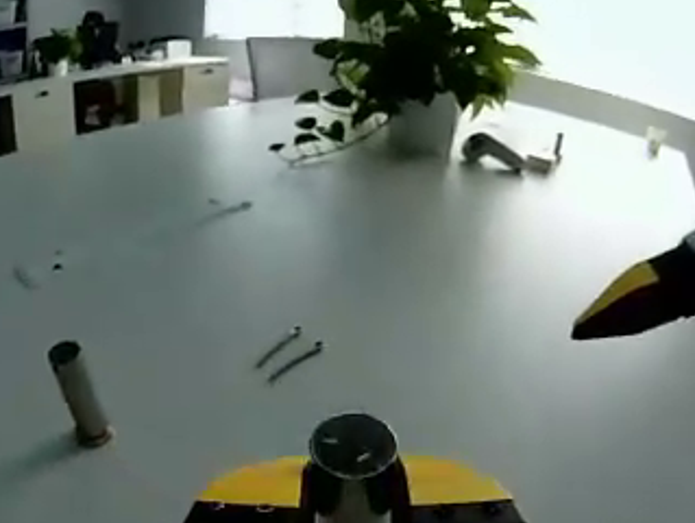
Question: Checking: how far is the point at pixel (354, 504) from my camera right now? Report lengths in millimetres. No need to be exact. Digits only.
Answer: 97

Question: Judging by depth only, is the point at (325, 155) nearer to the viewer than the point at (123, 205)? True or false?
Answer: false

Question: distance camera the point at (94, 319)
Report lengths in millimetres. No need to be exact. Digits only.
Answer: 333

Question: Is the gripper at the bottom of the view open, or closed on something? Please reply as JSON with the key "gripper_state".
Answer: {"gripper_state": "closed"}

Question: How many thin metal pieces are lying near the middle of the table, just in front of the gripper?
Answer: Two thin pieces

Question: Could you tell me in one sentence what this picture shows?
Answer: A yellow and black gripper is over a pale table with some thin metal pieces, an upright cylinder and a leafy potted plant, in a bright room.

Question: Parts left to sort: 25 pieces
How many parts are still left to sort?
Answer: 25 pieces

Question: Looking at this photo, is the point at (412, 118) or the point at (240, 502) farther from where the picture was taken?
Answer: point at (412, 118)

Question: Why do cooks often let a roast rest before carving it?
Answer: Resting helps the meat keep more of its juices when it is cut.

